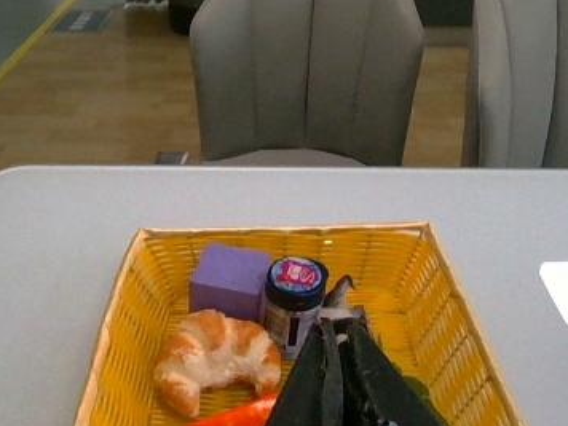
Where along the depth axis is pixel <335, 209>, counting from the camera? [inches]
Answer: 29
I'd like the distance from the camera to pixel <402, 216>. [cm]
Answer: 74
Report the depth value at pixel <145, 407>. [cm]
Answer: 47
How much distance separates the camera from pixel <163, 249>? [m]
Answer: 0.58
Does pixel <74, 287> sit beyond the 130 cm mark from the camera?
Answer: No
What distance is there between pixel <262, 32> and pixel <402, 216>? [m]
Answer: 0.57
